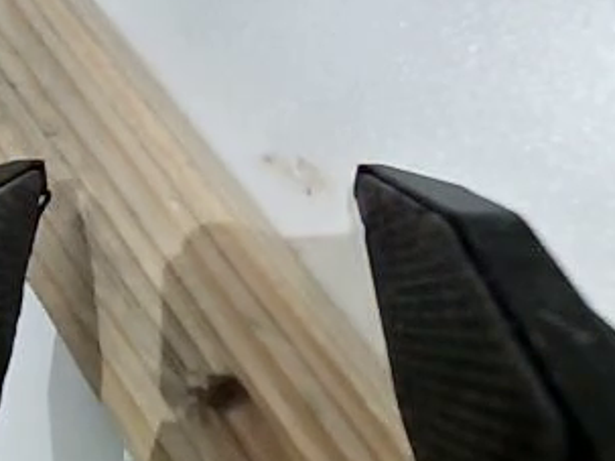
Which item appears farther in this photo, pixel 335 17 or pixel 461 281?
pixel 335 17

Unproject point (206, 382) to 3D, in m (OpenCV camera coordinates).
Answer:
(-0.016, 0.024, 0.099)

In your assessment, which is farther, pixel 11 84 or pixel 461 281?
pixel 11 84

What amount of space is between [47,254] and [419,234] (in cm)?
7.0

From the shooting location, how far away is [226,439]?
0.322 feet

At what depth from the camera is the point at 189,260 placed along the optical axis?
0.10m

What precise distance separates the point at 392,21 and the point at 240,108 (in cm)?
3.1

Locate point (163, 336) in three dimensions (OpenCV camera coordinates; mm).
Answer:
(-24, 18, 102)

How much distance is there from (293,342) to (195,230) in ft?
0.08

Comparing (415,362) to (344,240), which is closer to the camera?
(415,362)

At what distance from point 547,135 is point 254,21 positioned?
0.173 ft

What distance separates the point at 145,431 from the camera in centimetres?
10.3

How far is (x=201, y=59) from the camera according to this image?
0.12 meters

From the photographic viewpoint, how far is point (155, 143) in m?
0.11

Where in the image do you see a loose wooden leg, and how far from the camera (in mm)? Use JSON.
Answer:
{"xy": [167, 291], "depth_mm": 103}

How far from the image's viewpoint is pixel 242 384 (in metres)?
0.10

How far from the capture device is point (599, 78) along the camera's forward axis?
9.9 cm

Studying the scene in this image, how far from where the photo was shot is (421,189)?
84 millimetres
